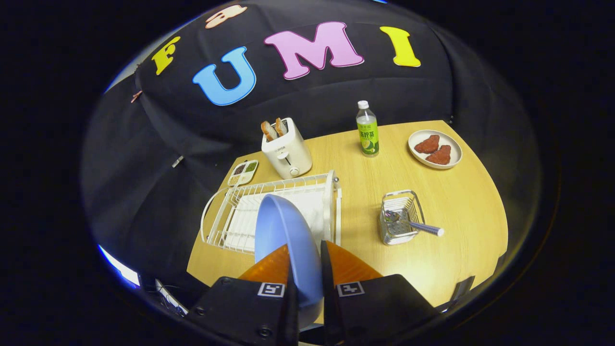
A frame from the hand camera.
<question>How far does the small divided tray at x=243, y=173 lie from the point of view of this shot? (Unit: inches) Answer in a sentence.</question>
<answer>Looking through the camera, the small divided tray at x=243, y=173 is about 26.8 in away.</answer>
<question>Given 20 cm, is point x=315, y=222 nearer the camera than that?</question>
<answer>No</answer>
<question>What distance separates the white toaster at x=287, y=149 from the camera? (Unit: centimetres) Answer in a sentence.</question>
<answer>The estimated depth of the white toaster at x=287, y=149 from the camera is 46.6 cm.</answer>
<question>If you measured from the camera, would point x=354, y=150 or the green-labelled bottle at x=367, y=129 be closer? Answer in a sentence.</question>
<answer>Looking at point x=354, y=150 and the green-labelled bottle at x=367, y=129, what sits nearer the lens is the green-labelled bottle at x=367, y=129.</answer>
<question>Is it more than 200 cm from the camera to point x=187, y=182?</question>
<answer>No</answer>
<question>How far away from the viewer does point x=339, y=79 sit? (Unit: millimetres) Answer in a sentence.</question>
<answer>The camera is separated from point x=339, y=79 by 520 mm.</answer>
